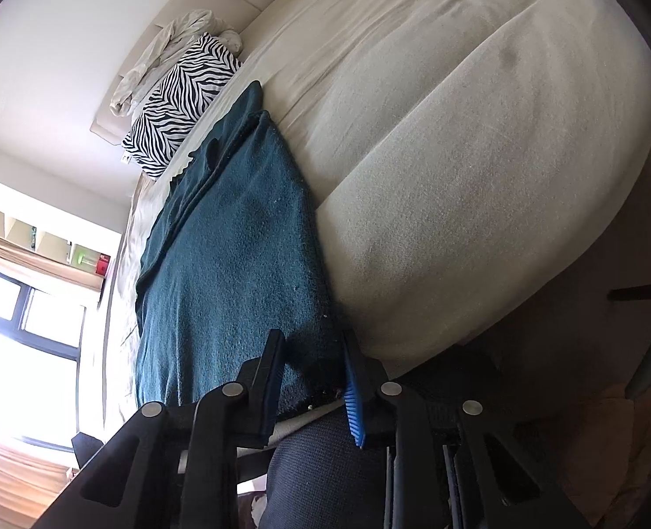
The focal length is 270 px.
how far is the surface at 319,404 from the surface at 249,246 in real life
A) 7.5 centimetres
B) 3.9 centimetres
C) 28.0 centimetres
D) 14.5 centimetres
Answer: D
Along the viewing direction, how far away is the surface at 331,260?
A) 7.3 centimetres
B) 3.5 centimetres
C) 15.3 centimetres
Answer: C
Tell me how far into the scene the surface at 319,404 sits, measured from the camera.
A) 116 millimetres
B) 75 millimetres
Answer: A
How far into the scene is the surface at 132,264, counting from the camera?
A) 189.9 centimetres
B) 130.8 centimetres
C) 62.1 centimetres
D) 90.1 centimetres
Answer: C
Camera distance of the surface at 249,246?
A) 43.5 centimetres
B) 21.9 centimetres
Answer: B
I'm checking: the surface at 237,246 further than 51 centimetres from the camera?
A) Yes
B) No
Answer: B
